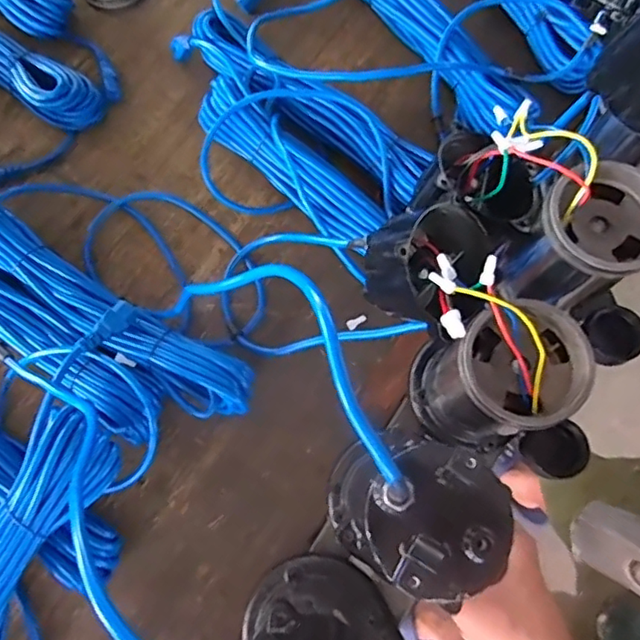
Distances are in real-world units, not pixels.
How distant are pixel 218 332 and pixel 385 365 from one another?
181 millimetres

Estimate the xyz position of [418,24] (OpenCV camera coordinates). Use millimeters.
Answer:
(115, -347, 668)

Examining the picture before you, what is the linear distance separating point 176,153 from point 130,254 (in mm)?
134

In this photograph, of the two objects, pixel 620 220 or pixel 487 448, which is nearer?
pixel 620 220

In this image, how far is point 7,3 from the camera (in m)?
0.647

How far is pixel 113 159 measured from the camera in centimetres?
65.9

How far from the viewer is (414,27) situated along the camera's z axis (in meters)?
0.670

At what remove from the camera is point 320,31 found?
705 mm

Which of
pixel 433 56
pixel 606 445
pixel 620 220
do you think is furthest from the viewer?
pixel 606 445

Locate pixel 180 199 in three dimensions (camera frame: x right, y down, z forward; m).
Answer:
(-0.155, -0.134, 0.627)

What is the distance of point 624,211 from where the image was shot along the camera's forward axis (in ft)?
1.500

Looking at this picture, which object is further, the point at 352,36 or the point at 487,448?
the point at 352,36

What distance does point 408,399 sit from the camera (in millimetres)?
568

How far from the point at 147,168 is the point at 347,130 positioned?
0.777ft

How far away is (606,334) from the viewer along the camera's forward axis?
0.639 m

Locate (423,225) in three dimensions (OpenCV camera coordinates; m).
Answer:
(0.091, -0.085, 0.512)

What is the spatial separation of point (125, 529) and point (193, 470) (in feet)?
0.266

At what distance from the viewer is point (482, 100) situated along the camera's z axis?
626 millimetres

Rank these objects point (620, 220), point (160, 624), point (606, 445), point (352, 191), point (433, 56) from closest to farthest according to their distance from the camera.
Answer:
point (620, 220) → point (160, 624) → point (352, 191) → point (433, 56) → point (606, 445)

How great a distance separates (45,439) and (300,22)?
22.07 inches

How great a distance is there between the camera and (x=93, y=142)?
0.663 metres

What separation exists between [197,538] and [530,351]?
35.1 centimetres

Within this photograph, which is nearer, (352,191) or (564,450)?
(564,450)
